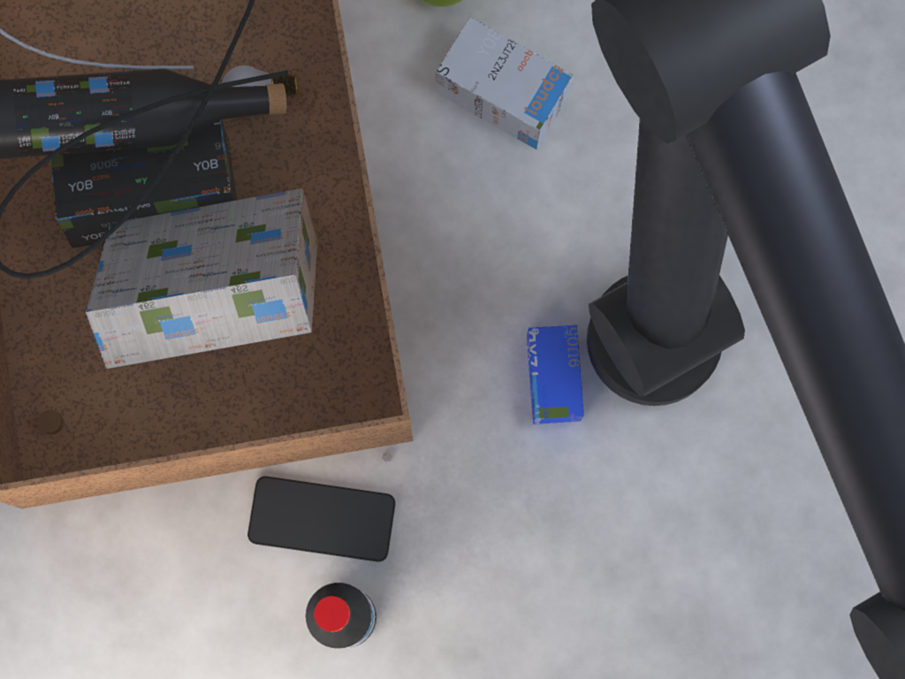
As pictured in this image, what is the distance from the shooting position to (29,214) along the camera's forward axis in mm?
1776

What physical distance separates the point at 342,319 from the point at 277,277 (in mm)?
204

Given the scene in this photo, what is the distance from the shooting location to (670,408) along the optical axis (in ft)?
5.730

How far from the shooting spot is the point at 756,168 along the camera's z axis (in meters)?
1.078

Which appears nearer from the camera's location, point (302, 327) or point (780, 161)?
point (780, 161)

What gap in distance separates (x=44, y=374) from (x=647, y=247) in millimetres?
688

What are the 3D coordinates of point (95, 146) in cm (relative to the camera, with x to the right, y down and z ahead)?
(-34.6, -18.7, 165.9)

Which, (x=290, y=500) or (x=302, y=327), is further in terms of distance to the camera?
(x=290, y=500)

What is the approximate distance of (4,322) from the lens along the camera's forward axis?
1756 millimetres

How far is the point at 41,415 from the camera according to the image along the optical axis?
1726 mm

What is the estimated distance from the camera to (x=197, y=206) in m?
1.712

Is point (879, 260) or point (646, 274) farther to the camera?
point (879, 260)

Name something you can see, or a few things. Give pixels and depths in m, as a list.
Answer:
- box (205,279): 1.584 m

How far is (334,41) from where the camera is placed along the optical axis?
1.810 m

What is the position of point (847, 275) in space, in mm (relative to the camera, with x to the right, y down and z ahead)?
(255, -41, 1102)

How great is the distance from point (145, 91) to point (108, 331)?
0.788 feet

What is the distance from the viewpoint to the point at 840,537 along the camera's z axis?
1.725 meters

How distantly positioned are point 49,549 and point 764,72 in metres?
0.965
